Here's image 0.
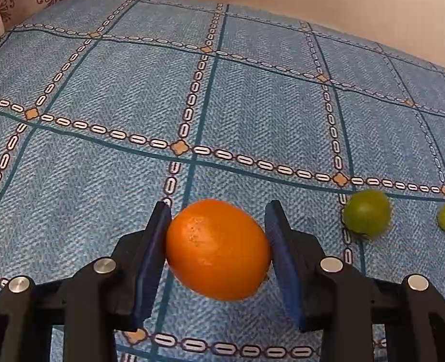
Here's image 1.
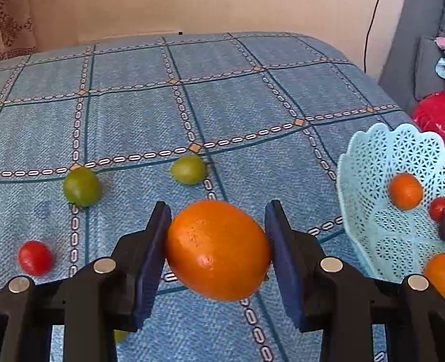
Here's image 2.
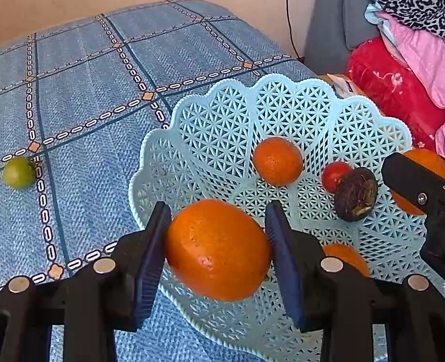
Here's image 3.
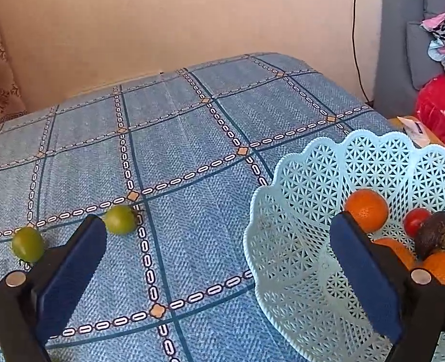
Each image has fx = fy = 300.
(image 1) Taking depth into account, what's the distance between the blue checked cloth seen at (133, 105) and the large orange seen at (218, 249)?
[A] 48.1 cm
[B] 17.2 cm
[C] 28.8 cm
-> C
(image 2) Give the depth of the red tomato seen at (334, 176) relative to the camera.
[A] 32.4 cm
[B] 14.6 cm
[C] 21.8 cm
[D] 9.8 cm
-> C
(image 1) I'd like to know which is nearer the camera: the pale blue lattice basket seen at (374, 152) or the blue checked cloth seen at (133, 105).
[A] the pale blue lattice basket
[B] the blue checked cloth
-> A
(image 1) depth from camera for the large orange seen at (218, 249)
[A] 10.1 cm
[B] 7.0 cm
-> A
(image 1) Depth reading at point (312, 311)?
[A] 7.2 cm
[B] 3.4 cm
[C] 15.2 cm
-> A
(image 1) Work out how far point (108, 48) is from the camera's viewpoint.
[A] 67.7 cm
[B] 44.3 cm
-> B
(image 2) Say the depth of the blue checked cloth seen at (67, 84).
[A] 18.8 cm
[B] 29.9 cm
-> B
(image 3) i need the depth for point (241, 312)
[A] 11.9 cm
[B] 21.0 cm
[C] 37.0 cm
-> B
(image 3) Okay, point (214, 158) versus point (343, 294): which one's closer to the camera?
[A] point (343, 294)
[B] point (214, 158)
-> A
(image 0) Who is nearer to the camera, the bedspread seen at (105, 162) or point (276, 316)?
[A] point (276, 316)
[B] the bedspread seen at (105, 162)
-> A
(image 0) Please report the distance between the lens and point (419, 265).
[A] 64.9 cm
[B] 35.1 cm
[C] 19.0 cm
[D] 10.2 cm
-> C
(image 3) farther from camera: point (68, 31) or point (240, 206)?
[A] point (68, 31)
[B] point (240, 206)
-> A
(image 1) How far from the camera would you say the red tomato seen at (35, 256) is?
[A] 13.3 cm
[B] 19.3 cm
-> B
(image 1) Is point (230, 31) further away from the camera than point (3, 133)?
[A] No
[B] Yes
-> B
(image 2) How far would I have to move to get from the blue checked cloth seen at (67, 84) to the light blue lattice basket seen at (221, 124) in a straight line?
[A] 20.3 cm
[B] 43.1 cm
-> A
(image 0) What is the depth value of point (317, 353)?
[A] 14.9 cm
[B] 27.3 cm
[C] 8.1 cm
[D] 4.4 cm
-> A
